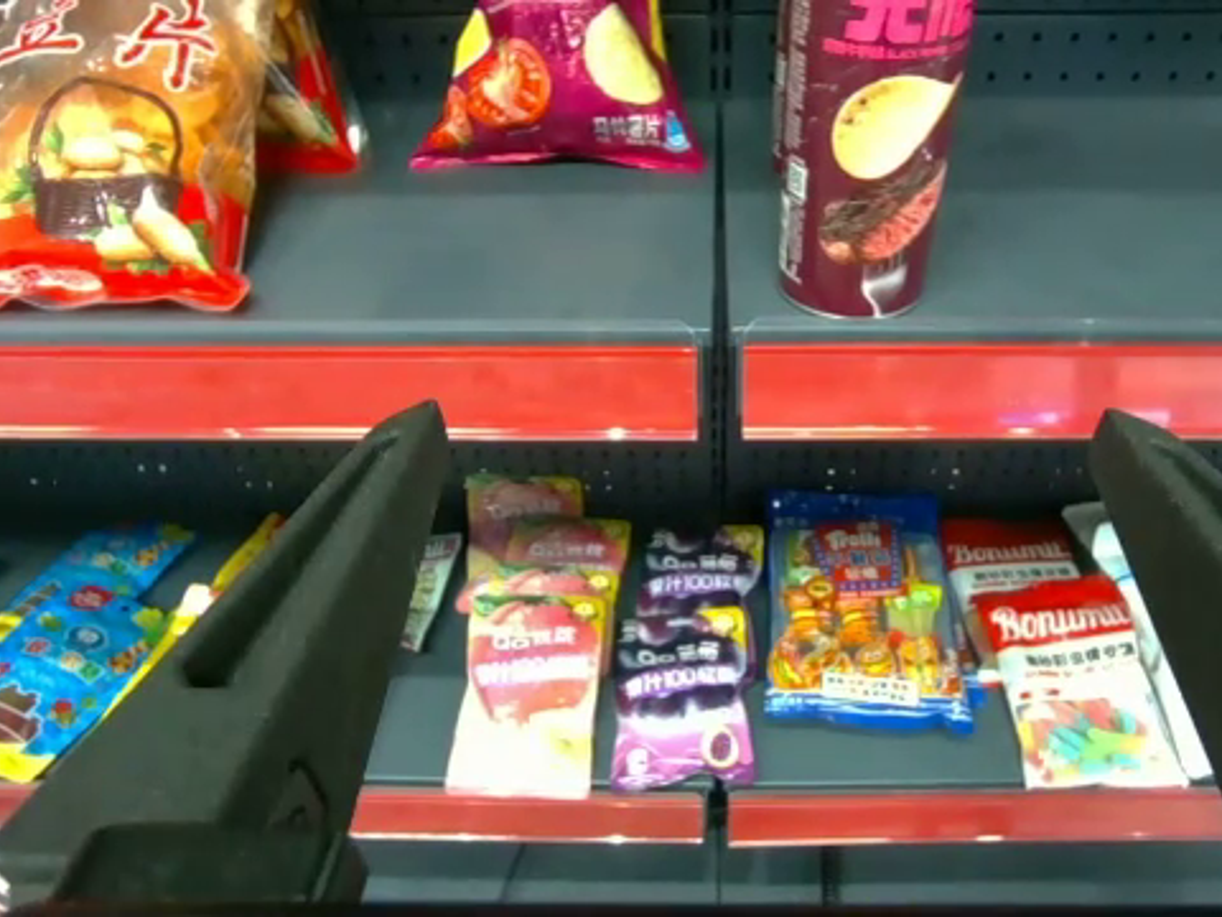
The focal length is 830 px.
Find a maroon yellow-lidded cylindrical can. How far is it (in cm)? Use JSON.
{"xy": [874, 49], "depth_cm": 28.5}
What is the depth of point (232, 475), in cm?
79.2
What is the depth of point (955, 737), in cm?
64.9
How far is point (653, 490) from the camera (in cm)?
80.9
